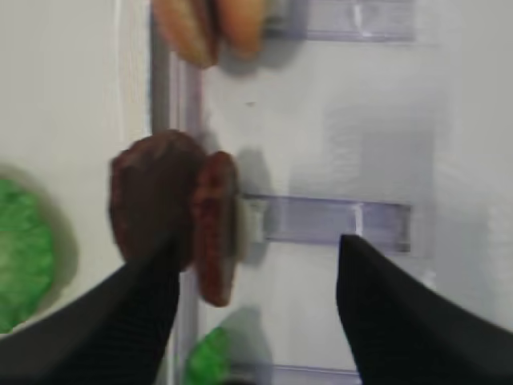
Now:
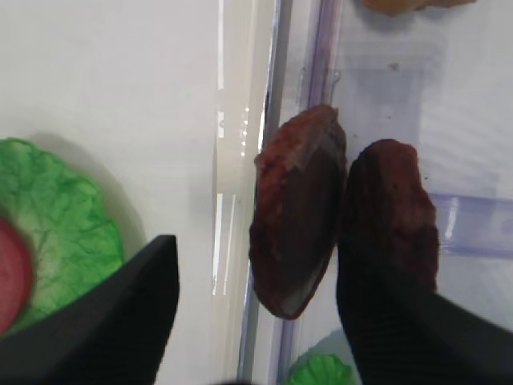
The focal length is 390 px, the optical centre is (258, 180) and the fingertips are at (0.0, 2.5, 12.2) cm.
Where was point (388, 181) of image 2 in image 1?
[201, 173]
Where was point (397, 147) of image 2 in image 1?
[218, 153]
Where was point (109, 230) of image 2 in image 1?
[42, 230]
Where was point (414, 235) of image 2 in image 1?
[203, 204]
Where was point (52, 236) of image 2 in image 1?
[2, 236]
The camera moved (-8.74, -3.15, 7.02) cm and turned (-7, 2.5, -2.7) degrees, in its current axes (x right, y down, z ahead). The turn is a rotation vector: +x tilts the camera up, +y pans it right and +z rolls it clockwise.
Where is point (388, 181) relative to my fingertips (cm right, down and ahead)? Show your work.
In image 1: (201, 173)
Lens distortion: small
Without the rotation = (201, 173) rotated by (7, -2.5, 2.7) degrees = (184, 122)
Shift in x = 184 − 388 = -204 px
Pixels from centre = 184 − 258 = -74 px
Depth = (focal length × move right − pixels from centre × move ahead) ÷ shift = (390 × (-8.74) − (-74) × 7.02) ÷ (-204) = (-3408.6 − (-519.48)) ÷ (-204) = -2889.12 ÷ (-204) = 14.2 cm
Right of the camera = (x − centre x) × depth ÷ focal length = (388 − 258) × 14.2 ÷ 390 = 4.7 cm
Down from the camera = (y − centre y) × depth ÷ focal length = (181 − 180) × 14.2 ÷ 390 = 0.0 cm
Offset = (right, down, depth) − fingertips = (4.7, 0.0, 14.2) − (0.0, 2.5, 12.2) = (4.7, -2.5, 2.0) cm
Between the fingers? no
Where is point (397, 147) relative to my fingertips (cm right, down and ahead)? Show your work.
In image 1: (218, 153)
Lens distortion: small
Without the rotation = (218, 153) rotated by (7, -2.5, 2.7) degrees = (202, 102)
Shift in x = 202 − 397 = -195 px
Pixels from centre = 202 − 258 = -56 px
Depth = (focal length × move right − pixels from centre × move ahead) ÷ shift = (390 × (-8.74) − (-56) × 7.02) ÷ (-195) = (-3408.6 − (-393.12)) ÷ (-195) = -3015.48 ÷ (-195) = 15.5 cm
Right of the camera = (x − centre x) × depth ÷ focal length = (397 − 258) × 15.5 ÷ 390 = 5.5 cm
Down from the camera = (y − centre y) × depth ÷ focal length = (147 − 180) × 15.5 ÷ 390 = -1.3 cm
Offset = (right, down, depth) − fingertips = (5.5, -1.3, 15.5) − (0.0, 2.5, 12.2) = (5.5, -3.8, 3.3) cm
Between the fingers? no
